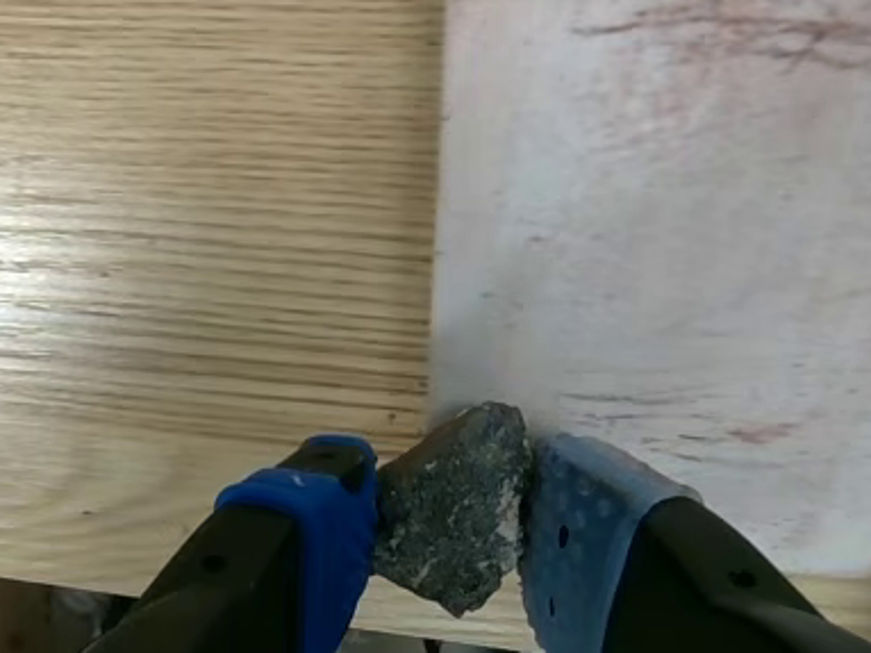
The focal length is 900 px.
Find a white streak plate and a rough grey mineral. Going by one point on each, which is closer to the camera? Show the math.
White streak plate: pixel (706, 219), depth ~ 10.2 cm
Rough grey mineral: pixel (449, 517), depth ~ 14.2 cm
Depths: 10.2 < 14.2
Closer: white streak plate
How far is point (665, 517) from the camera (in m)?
0.112
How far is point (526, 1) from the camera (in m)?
0.093
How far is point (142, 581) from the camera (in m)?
0.163
